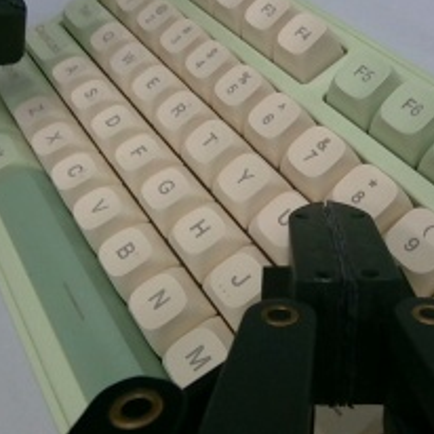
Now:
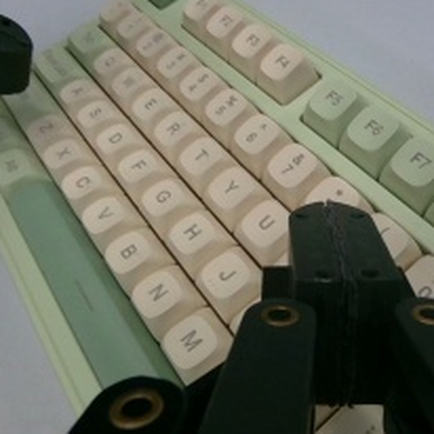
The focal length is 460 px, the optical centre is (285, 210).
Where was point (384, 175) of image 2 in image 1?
[425, 163]
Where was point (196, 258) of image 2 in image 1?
[205, 258]
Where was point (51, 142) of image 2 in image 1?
[41, 125]
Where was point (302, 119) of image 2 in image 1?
[326, 98]
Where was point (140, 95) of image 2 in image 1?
[141, 73]
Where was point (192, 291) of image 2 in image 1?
[199, 298]
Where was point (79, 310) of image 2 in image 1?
[67, 319]
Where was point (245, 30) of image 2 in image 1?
out of view
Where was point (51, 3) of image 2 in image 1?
out of view
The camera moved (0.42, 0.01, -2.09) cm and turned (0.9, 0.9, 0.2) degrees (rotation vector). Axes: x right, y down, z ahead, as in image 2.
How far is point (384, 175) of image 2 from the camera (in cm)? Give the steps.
In image 1: (425, 163)
Lens distortion: small
Without the rotation = (425, 163) rotated by (-0.9, -0.9, -0.2) degrees = (417, 170)
Shift in x = 417 − 384 = 33 px
Pixels from centre = 417 − 285 = 132 px
Depth = (focal length × move right − pixels from centre × move ahead) ÷ shift = (460 × 0.42 − 132 × (-2.09)) ÷ 33 = (193.2 − (-275.88)) ÷ 33 = 469.08 ÷ 33 = 14.2 cm
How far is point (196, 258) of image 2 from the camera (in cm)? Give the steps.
In image 1: (205, 258)
Lens distortion: small
Without the rotation = (205, 258) rotated by (-0.9, -0.9, -0.2) degrees = (198, 266)
Shift in y = 266 − 258 = 8 px, too small to triangulate
Estimated depth ≈ 14.0 cm
